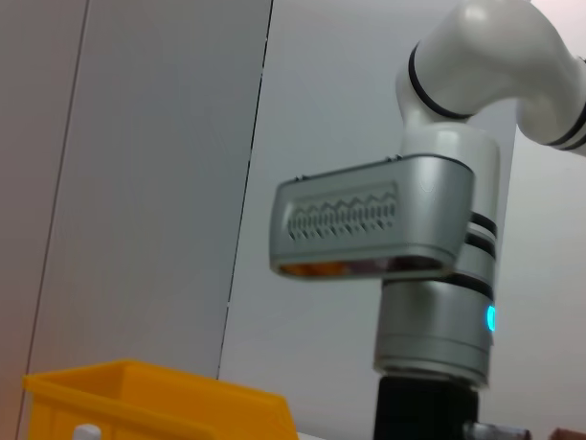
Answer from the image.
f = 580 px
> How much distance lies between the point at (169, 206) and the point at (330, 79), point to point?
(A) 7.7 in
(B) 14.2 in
B
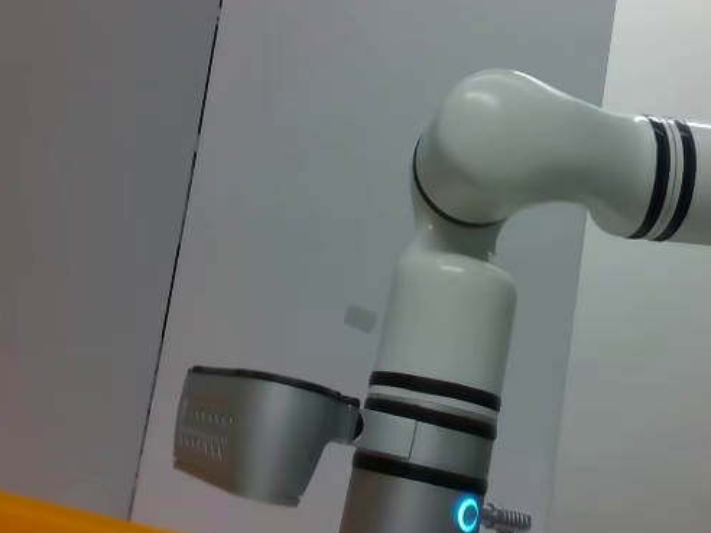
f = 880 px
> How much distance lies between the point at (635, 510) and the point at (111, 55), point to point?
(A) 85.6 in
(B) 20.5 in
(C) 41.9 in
A
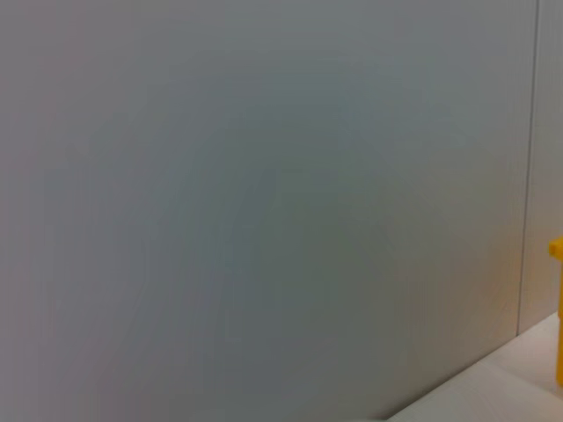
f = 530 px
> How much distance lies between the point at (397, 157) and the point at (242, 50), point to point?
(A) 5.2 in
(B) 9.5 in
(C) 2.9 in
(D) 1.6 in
A
